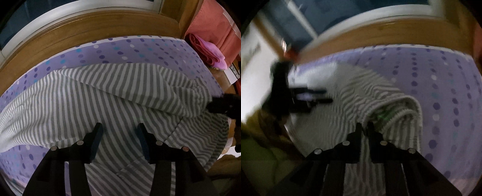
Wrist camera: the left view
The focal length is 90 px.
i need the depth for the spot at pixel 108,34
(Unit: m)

~0.198 m

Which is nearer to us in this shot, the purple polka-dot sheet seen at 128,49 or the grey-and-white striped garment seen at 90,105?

The grey-and-white striped garment

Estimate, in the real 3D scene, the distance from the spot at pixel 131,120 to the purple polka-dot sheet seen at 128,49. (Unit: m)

~0.159 m

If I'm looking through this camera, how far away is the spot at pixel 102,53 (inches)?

~7.0 in

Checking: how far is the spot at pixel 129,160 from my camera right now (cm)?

~10.2 cm

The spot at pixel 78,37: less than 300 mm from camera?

Yes

